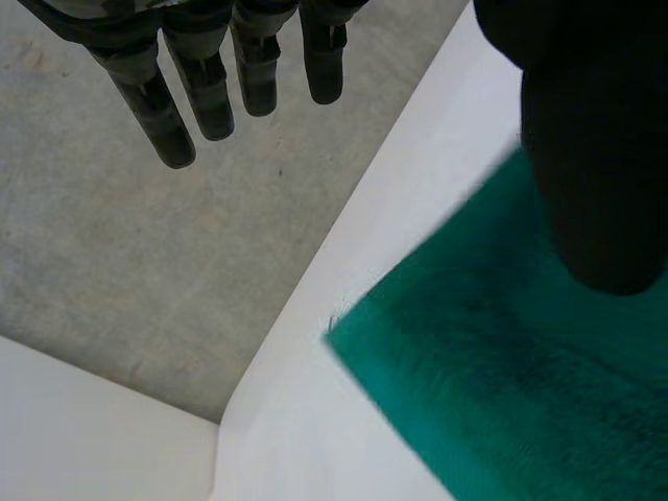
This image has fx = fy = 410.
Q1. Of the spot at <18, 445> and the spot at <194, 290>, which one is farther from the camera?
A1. spot at <194, 290>

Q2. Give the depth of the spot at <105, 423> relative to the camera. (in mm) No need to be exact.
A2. 470

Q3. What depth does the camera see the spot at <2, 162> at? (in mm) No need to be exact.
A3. 483

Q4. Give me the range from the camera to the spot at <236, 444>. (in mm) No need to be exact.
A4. 456

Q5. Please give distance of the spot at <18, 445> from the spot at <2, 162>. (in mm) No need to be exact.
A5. 321

